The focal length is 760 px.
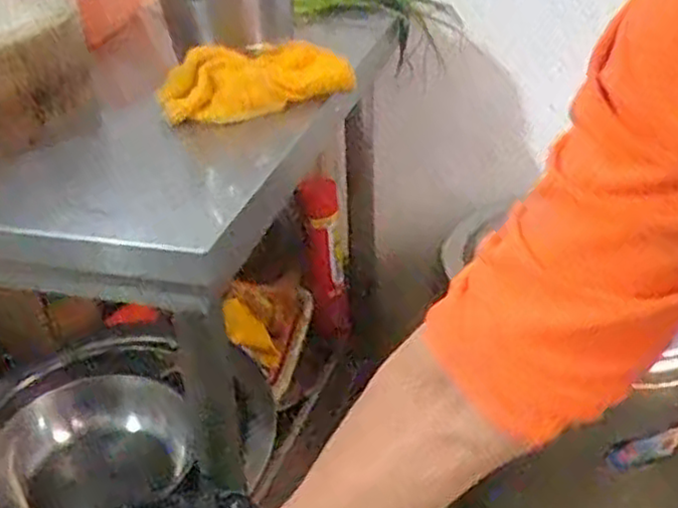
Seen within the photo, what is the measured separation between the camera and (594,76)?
0.898 ft

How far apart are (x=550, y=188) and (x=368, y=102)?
3.132 ft

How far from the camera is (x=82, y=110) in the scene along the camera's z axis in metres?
1.008

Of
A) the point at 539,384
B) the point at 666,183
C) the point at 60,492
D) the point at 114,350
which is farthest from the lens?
the point at 114,350

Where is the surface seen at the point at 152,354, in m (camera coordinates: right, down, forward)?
(-0.282, 0.152, 1.139)

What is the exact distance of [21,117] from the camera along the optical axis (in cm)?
84.7

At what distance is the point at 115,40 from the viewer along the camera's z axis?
1.058 metres

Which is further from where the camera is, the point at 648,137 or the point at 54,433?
the point at 54,433

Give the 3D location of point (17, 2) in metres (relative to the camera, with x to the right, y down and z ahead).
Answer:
(-0.405, -0.317, 0.947)

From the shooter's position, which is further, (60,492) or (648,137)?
(60,492)

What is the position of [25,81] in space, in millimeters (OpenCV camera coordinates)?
(-333, -183, 798)

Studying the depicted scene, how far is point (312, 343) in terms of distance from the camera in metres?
1.282

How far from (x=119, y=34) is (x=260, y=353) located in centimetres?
52.4

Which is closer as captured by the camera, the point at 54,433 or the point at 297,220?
the point at 54,433

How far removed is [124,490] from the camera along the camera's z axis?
3.470 ft

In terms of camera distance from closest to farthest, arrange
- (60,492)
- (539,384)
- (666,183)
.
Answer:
(666,183) < (539,384) < (60,492)

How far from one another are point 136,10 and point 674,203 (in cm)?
103.6

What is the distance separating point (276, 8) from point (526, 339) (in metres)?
0.675

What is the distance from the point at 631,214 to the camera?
26.6cm

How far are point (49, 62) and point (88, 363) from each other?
0.484 meters

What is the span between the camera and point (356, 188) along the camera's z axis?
4.243ft

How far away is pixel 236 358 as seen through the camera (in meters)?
1.169

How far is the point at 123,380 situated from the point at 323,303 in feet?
1.196
